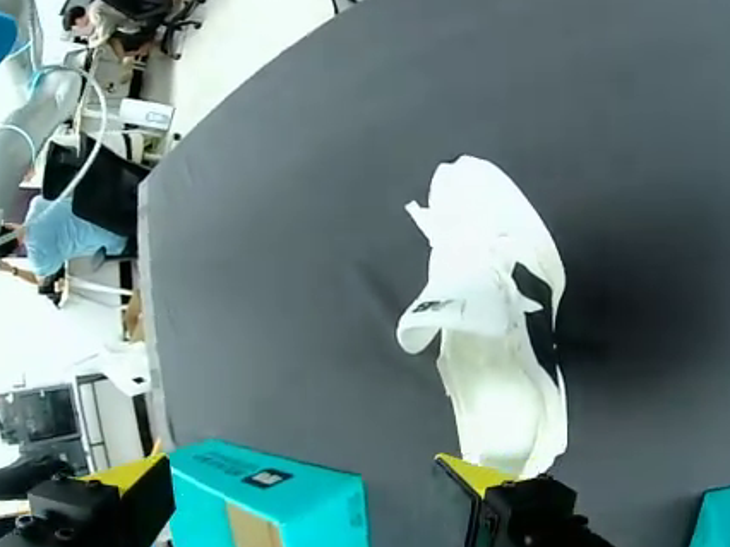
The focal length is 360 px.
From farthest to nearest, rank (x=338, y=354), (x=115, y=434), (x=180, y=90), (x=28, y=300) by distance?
(x=180, y=90), (x=115, y=434), (x=28, y=300), (x=338, y=354)

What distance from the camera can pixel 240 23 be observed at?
2004mm

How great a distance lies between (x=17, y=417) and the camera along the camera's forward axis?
137.8cm

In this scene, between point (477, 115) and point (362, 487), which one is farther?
point (362, 487)

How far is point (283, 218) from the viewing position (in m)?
0.503

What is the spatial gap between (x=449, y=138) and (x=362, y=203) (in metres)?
0.130

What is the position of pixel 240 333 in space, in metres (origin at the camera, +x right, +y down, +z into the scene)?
(-0.199, 0.095, 0.554)

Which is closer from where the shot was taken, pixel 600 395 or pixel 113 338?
pixel 600 395

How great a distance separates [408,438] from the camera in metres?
0.374

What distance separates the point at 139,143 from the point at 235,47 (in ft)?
3.070

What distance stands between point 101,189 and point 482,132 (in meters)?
1.667

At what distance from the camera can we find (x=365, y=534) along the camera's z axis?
15.26 inches

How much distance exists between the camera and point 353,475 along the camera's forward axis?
0.408m

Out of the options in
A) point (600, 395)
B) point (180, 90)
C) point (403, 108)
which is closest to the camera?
point (600, 395)

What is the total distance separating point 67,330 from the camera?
6.800 ft

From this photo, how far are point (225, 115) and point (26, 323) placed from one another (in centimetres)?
258.7

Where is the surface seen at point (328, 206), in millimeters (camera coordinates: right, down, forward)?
(-45, -86, 456)

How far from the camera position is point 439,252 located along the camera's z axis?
0.262 meters

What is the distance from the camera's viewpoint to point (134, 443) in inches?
91.22

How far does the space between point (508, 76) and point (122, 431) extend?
3.219 metres

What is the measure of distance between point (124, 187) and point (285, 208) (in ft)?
4.976

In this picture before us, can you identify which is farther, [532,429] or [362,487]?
[362,487]

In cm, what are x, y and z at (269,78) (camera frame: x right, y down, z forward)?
(-14.5, -34.0, 54.1)
